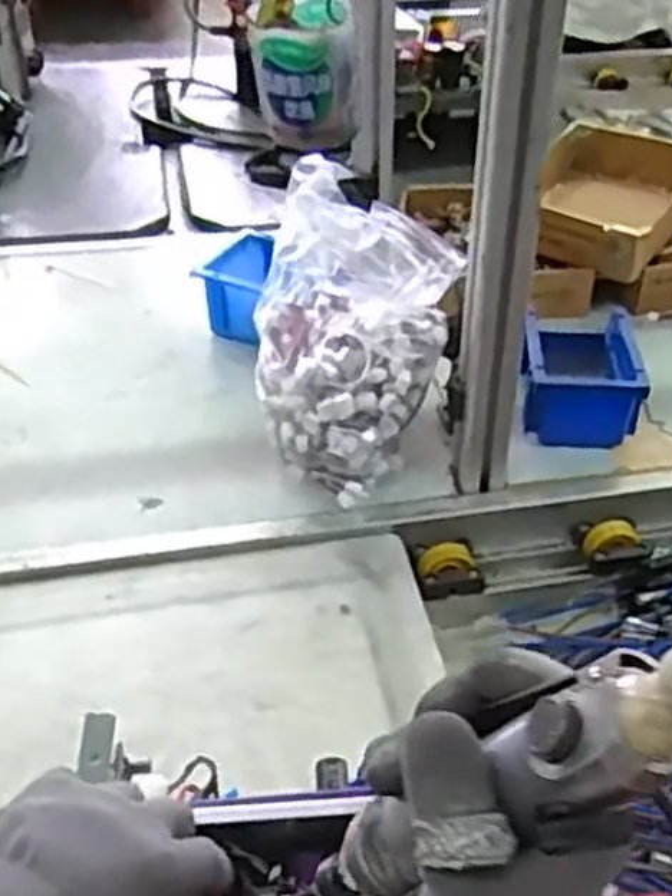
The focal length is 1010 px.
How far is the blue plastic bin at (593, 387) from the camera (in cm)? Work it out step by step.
Endpoints: (613, 311), (613, 448)
Physical span ≈ 12.5 cm
Apparent span = 448 − 311 = 137 px
Distance = focal length × physical span ÷ apparent span = 1010 × 12.5 ÷ 137 = 92.2 cm
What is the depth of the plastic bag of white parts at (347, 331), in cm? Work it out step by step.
Endpoints: (385, 203), (314, 480)
Physical span ≈ 23.6 cm
Apparent span = √((385 − 314)² + (480 − 203)²) = 286 px
Distance = focal length × physical span ÷ apparent span = 1010 × 23.6 ÷ 286 = 83.3 cm
